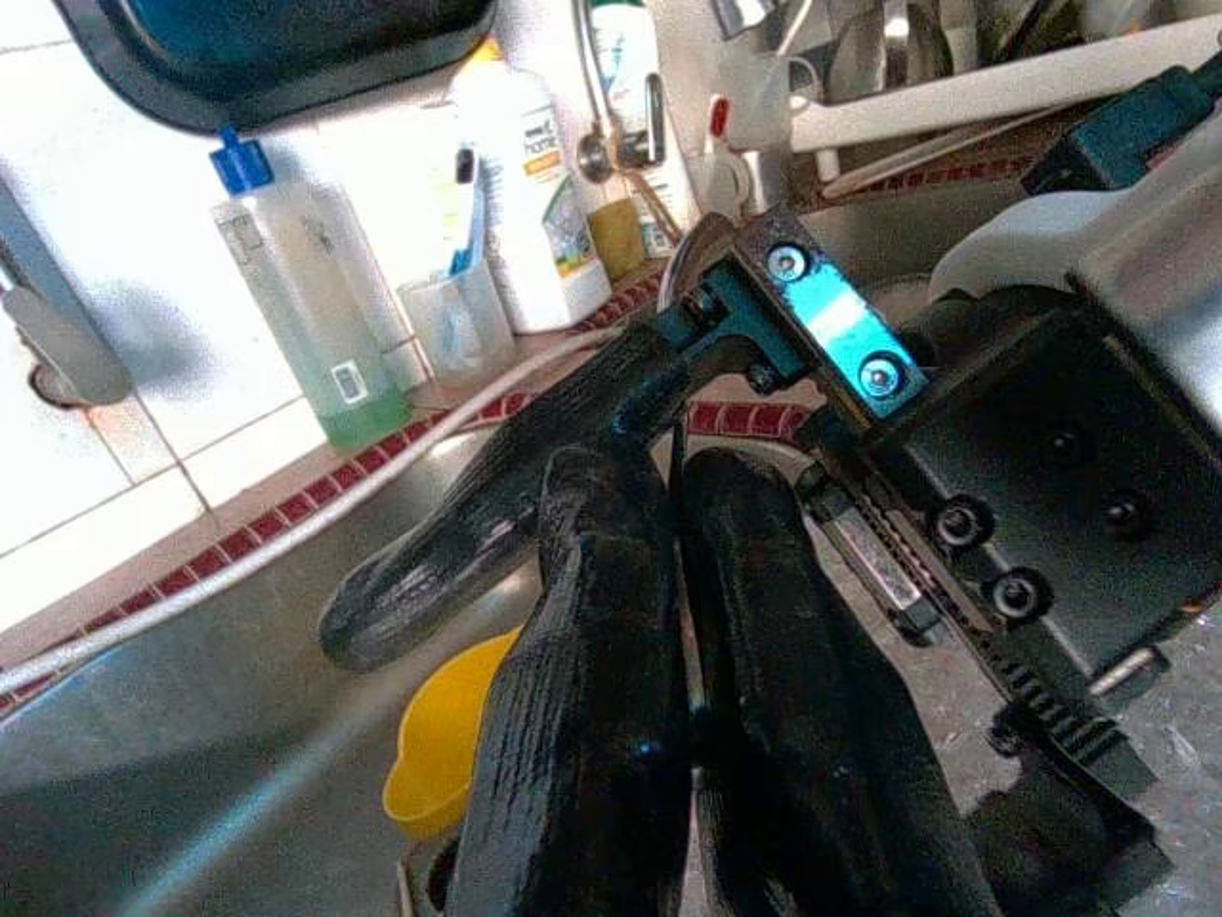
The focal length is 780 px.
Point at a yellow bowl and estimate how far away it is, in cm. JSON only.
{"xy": [426, 788], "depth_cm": 39.5}
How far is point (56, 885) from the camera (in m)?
0.379
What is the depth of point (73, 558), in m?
0.459
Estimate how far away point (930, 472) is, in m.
0.097
